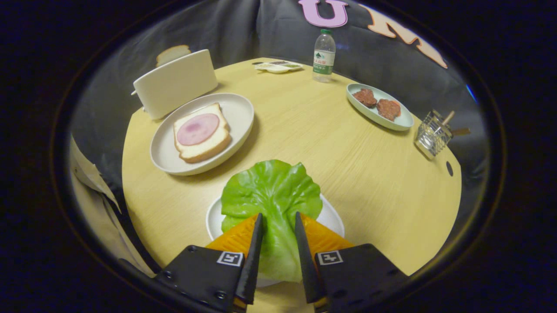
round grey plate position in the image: (241,108)
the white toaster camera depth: 21.9 centimetres
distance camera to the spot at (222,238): 8.9 centimetres
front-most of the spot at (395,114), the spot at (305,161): The spot at (305,161)
